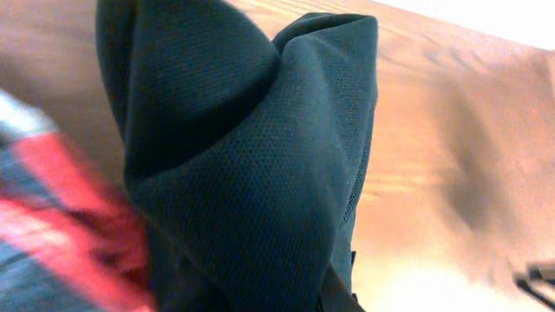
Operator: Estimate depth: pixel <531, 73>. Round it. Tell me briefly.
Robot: Pixel <531, 73> appears at a camera distance of 30 inches.
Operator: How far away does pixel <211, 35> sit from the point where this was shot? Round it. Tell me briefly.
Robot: The scene depth at pixel <211, 35> is 3 inches.
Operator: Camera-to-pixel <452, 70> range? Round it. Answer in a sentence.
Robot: From the viewpoint of this photo, pixel <452, 70> is 23 inches away.
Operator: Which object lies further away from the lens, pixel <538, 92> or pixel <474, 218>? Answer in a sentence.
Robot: Ranking pixel <538, 92> and pixel <474, 218> by depth, the farther comes out as pixel <538, 92>.
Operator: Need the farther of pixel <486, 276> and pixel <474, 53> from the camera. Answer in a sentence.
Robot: Of pixel <486, 276> and pixel <474, 53>, the one sitting further away is pixel <474, 53>.
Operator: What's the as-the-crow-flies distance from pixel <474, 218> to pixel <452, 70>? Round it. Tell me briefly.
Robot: distance from pixel <474, 218> to pixel <452, 70> is roughly 12 inches
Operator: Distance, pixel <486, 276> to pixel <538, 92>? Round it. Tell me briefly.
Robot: Between pixel <486, 276> and pixel <538, 92>, the distance is 22 inches.
